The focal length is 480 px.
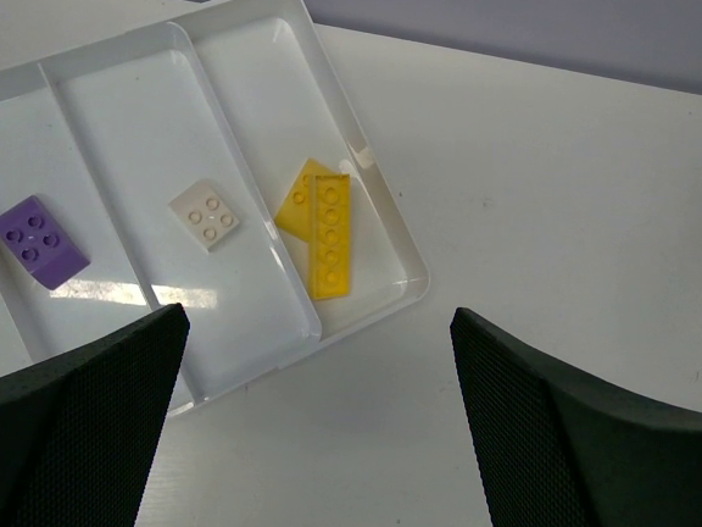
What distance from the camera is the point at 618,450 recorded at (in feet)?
0.208

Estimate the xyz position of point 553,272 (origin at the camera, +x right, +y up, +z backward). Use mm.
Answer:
(186, -8, -443)

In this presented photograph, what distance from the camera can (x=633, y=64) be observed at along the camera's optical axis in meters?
0.469

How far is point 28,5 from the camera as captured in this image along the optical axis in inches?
13.73

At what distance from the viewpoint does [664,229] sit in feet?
1.579

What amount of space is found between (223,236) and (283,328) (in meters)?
0.085

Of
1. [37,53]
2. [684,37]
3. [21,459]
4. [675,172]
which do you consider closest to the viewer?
[21,459]

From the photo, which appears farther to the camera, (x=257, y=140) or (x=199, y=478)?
(x=257, y=140)

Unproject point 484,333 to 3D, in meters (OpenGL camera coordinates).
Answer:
(0.033, -0.018, -0.121)

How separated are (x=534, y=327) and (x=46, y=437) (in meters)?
0.415

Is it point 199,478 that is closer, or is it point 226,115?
point 199,478

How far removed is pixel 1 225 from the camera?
31.5 centimetres

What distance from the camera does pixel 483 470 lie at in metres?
0.121

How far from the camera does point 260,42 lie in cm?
38.8

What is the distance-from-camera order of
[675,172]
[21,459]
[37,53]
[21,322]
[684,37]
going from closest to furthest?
[21,459] < [21,322] < [37,53] < [684,37] < [675,172]

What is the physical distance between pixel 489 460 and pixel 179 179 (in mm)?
317

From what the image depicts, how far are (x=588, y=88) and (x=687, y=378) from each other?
300mm

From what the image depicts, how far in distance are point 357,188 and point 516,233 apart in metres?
0.154

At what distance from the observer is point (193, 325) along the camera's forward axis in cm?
35.5

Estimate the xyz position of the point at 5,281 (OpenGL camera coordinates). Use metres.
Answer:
(-0.238, -0.012, -0.318)

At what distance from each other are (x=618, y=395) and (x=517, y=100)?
422 millimetres

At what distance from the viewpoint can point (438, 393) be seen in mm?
403

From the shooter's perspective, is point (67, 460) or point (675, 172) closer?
point (67, 460)
